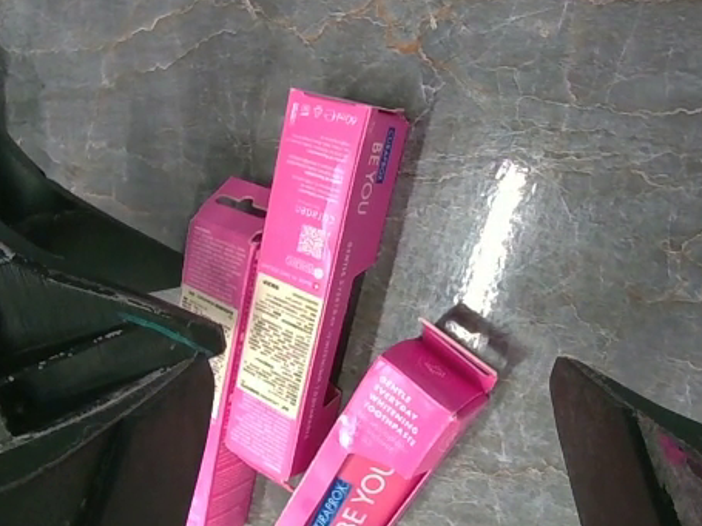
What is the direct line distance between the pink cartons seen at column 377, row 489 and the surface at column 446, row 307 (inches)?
roughly 3.1 inches
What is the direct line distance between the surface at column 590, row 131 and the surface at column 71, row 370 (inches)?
roughly 8.0 inches
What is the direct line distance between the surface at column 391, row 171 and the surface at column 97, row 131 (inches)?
roughly 7.6 inches
